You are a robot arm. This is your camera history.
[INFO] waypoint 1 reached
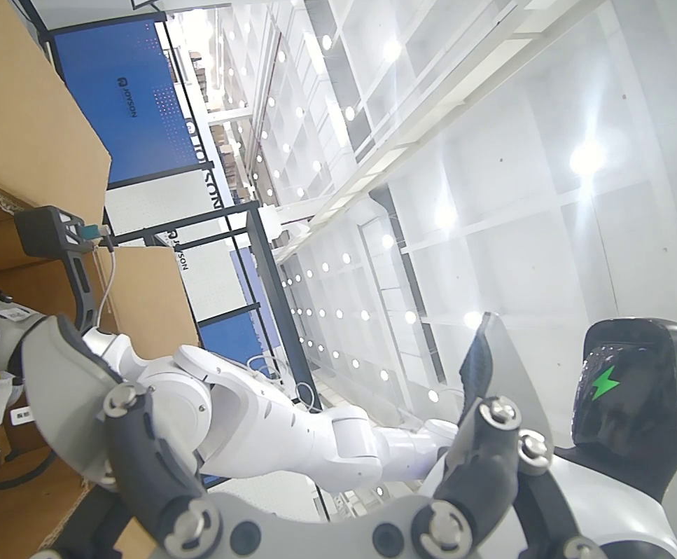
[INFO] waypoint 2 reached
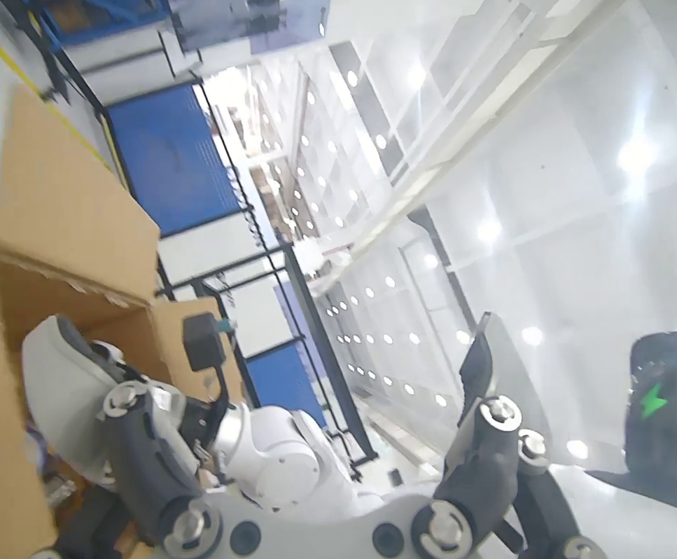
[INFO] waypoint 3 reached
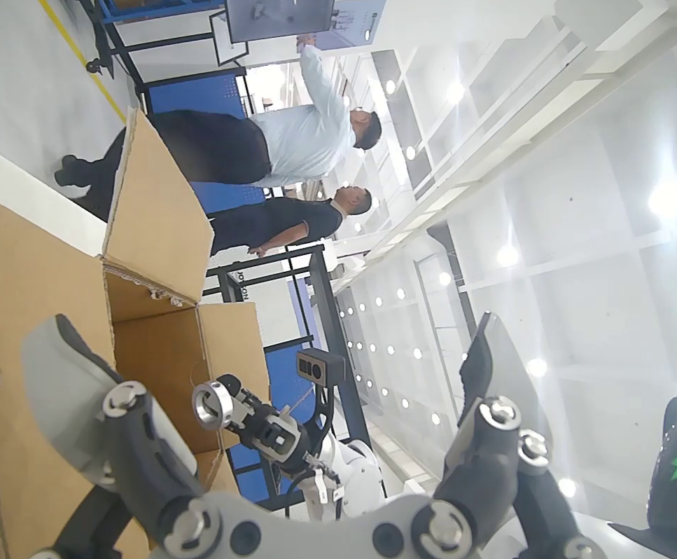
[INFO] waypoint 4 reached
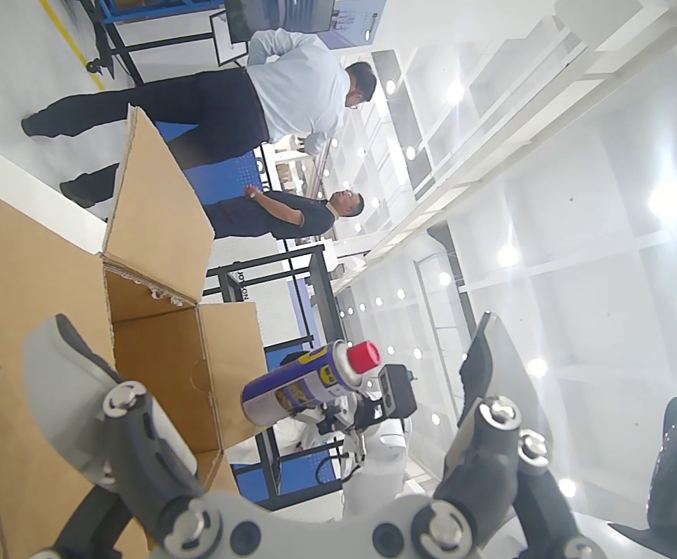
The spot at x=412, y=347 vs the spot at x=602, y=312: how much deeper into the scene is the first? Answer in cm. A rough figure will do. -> Something like 291 centimeters.
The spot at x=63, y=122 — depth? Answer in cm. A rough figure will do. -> Roughly 139 centimeters.
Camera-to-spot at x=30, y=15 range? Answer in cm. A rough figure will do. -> I'd estimate 148 centimeters.
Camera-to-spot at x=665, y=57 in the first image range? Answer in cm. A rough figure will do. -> Depth: 221 centimeters.
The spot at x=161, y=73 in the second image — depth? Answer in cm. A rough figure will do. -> It's roughly 306 centimeters from the lens.
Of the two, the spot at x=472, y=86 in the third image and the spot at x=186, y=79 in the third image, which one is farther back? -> The spot at x=472, y=86 in the third image is further away.
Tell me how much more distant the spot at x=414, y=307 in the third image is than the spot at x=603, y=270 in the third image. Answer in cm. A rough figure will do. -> Estimated 300 centimeters.
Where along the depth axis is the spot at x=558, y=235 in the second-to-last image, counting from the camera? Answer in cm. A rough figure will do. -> Estimated at 400 centimeters.
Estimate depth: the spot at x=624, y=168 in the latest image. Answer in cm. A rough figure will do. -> About 331 centimeters from the camera.
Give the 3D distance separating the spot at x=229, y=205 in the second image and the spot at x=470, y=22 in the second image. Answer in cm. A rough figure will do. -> Looks like 363 centimeters.
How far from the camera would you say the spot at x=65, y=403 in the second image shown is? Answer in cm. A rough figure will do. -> Close to 8 centimeters.
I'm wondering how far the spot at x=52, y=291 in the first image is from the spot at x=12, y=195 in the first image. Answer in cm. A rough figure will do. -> I get 23 centimeters.
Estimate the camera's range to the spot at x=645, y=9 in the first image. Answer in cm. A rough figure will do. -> 226 centimeters or so.
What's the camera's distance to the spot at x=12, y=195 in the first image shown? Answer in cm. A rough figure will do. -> The depth is 27 centimeters.
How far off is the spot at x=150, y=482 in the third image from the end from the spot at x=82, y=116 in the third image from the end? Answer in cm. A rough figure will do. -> Straight line: 353 centimeters.
